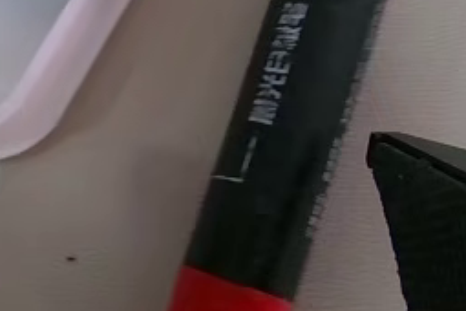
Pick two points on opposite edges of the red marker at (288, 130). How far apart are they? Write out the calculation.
Actual span ≈ 1.8 cm
Endpoints: (233, 112), (339, 147)
Apparent span = √((339 - 233)² + (147 - 112)²) = 112 px
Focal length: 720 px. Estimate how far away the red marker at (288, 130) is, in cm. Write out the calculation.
Depth = focal length · actual span / apparent span = 720 · 1.8 / 112 = 11.6 cm
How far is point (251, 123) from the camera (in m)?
0.117
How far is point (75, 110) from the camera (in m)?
0.137
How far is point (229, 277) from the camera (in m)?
0.111
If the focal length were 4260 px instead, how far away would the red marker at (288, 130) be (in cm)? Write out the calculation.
Depth = focal length · actual span / apparent span = 4260 · 1.8 / 112 = 68.5 cm
